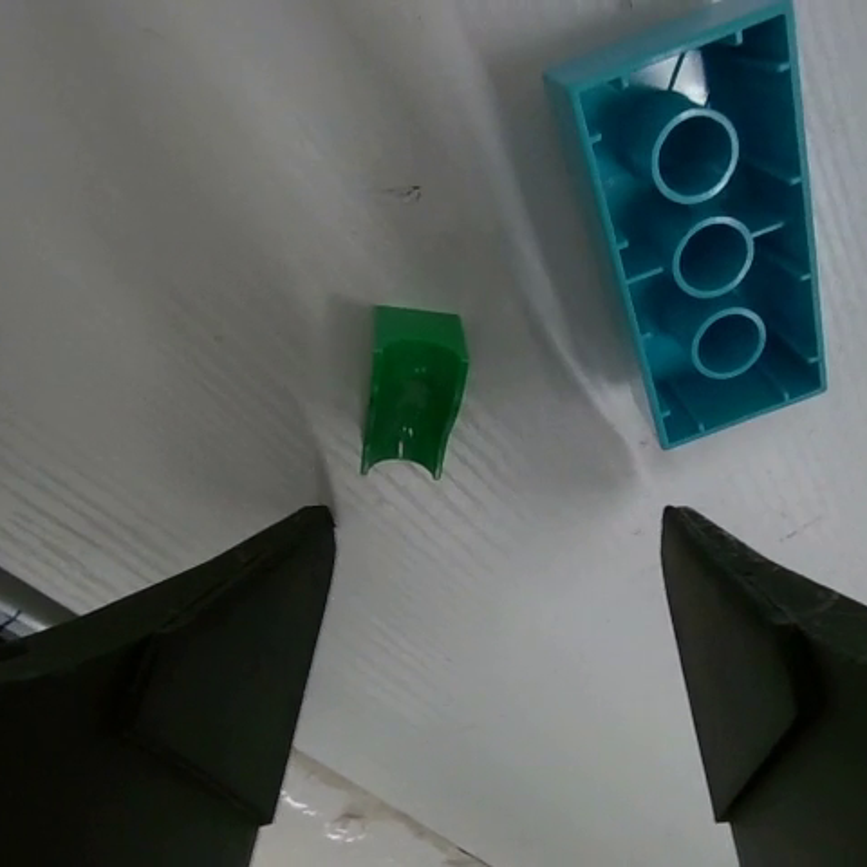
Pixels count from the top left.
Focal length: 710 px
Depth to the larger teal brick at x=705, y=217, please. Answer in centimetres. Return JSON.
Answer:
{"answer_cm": 10.6}
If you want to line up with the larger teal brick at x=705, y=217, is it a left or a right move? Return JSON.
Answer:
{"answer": "right"}
